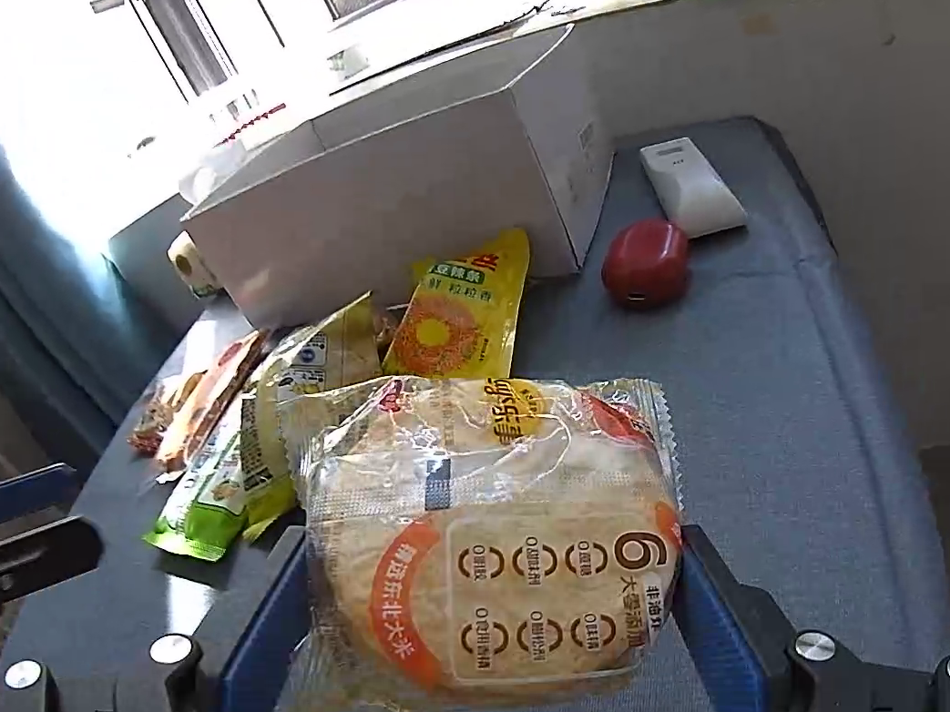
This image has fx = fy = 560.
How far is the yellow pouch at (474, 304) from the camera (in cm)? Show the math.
Real size ≈ 5.6 cm
Edge pixels: (413, 294), (517, 312)
Size in pixels = √((517 − 413)² + (312 − 294)²) = 106 px
Depth = focal length × real size / size in pixels = 560 × 5.6 / 106 = 29.6 cm
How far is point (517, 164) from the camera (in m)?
0.284
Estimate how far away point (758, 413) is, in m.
0.212
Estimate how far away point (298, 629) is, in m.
0.093
